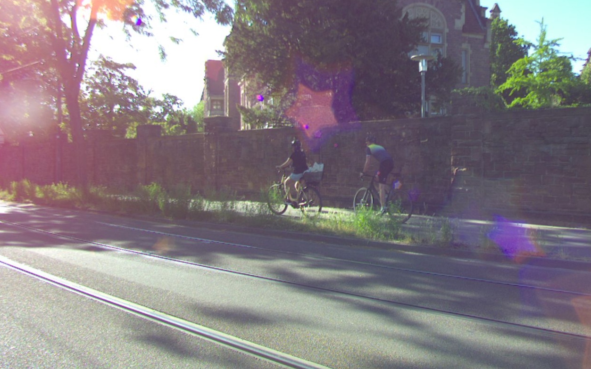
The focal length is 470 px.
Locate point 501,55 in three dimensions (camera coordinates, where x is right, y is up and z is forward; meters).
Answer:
(28.16, 17.09, 60.77)

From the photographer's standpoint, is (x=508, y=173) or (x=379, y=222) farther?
(x=508, y=173)

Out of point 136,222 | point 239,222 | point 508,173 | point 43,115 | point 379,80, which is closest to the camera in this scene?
point 508,173

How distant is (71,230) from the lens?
11601 mm

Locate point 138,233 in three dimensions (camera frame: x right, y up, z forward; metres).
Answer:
(-3.36, -1.01, 10.84)

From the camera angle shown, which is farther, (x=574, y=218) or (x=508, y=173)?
(x=508, y=173)

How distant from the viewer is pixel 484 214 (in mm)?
9815

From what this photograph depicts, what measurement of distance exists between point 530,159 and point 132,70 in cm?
4319

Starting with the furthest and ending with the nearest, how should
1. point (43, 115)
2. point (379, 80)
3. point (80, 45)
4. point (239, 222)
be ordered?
point (43, 115) → point (379, 80) → point (80, 45) → point (239, 222)

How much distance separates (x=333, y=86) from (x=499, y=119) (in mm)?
12230

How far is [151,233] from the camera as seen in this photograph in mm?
10757

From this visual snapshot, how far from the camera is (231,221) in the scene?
10989mm

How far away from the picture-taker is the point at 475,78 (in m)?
35.7

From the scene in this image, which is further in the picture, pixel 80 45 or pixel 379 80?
pixel 379 80

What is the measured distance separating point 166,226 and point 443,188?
657 centimetres

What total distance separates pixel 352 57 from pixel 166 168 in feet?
27.4

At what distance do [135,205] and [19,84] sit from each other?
99.4ft

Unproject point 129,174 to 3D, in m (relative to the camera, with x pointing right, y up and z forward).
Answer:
(-7.00, 0.46, 21.10)

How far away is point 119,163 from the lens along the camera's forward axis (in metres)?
21.7

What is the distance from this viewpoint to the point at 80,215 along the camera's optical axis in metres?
14.7

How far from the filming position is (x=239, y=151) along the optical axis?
1572 centimetres

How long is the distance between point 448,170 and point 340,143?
3.28 metres

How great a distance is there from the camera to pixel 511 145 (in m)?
9.41
